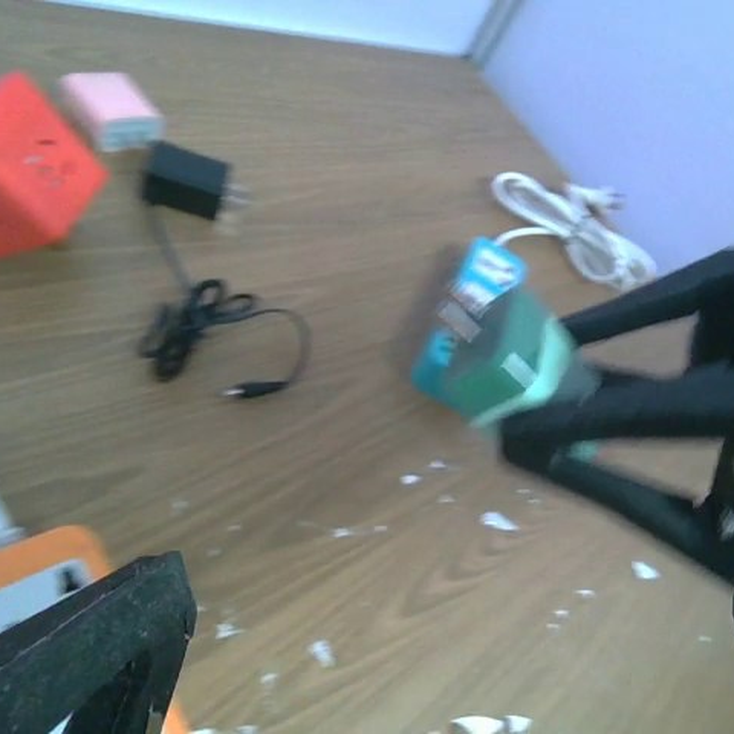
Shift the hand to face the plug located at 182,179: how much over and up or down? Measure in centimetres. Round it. left: 17, then up: 2
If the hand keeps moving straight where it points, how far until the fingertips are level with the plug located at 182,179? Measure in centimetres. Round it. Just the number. 32
